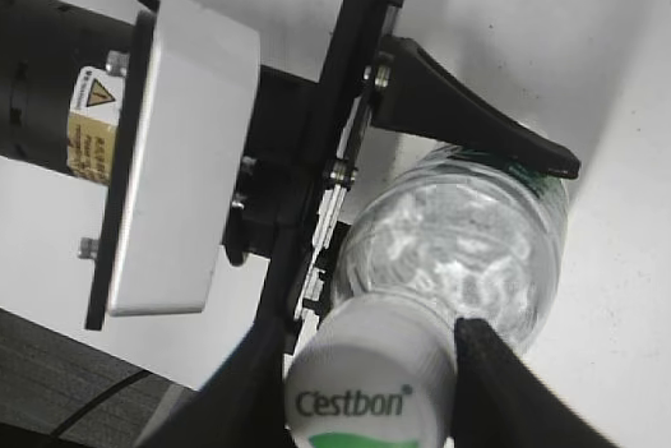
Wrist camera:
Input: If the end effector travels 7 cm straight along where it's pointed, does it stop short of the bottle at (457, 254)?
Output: No.
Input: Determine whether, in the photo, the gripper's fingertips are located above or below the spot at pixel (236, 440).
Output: Above.
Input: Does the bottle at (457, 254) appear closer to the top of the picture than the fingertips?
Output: Yes.
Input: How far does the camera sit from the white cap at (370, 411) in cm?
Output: 10.7
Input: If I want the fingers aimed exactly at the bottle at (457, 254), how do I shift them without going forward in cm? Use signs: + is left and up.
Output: (-2.2, 0.4)
